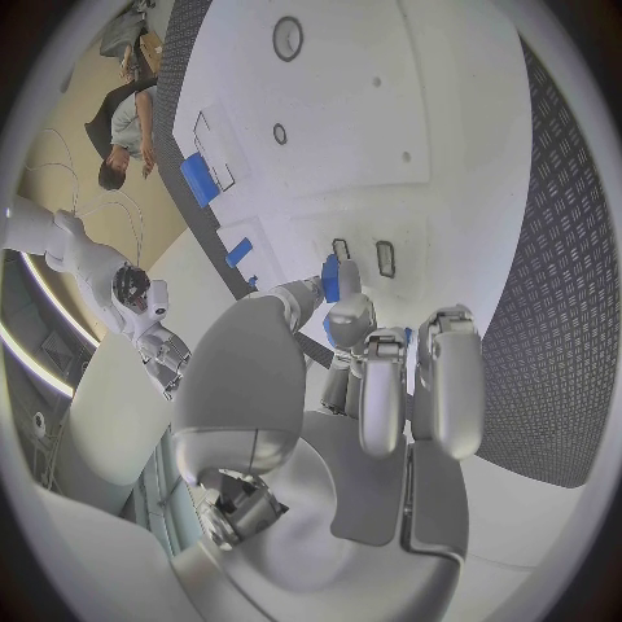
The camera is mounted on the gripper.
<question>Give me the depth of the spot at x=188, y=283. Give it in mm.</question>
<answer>1231 millimeters</answer>
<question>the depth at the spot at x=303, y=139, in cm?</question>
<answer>8.8 centimeters</answer>
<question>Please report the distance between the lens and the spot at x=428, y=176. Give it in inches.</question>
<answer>2.5 inches</answer>
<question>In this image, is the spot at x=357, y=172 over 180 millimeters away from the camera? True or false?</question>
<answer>false</answer>
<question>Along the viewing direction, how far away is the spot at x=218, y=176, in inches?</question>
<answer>6.0 inches</answer>
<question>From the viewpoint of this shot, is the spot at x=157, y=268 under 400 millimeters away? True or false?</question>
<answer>false</answer>
